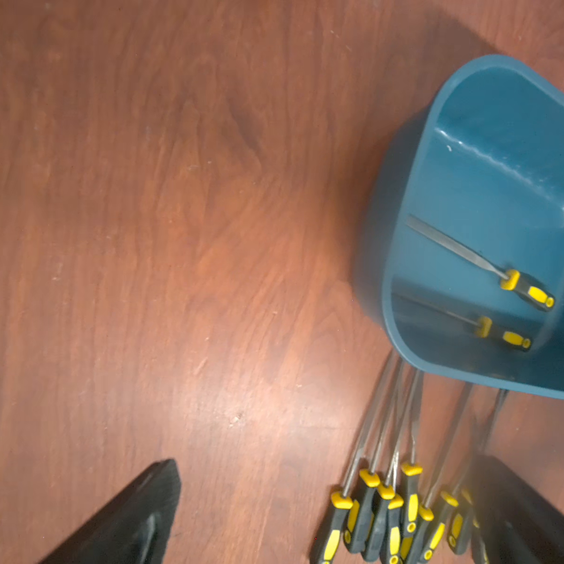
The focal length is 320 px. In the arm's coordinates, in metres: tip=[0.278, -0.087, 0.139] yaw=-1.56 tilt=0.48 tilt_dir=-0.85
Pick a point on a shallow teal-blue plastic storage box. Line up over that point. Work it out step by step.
Shallow teal-blue plastic storage box: at (504, 165)
Where the gripper would land: (257, 335)
Error right in the picture ≈ 0.201 m
Error up in the picture ≈ 0.115 m
Picture right, in the arm's axes = (cos(yaw), sin(yaw)) = (cos(-1.56), sin(-1.56)) = (0.011, -1.000)
Picture up, in the arm's axes = (-sin(yaw), cos(yaw)) = (1.000, 0.011)
Move = error right × picture right + error up × picture up = 0.201 × (0.011, -1.000) + 0.115 × (1.000, 0.011) = (0.117, -0.200) m
Target = tip + move = (0.278, -0.087) + (0.117, -0.200) = (0.395, -0.287) m
Length of the move = √(0.117² + (-0.200)²) = 0.232 m
Lined up to begin with (within 0.02 m)? 0.232 ≥ 0.02, so no
